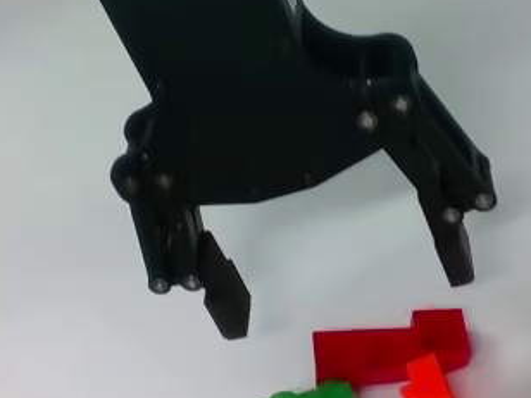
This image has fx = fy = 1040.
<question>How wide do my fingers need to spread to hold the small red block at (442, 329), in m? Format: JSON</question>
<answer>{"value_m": 0.015}</answer>
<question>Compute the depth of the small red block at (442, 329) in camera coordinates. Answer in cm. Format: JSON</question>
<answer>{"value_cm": 32.2}</answer>
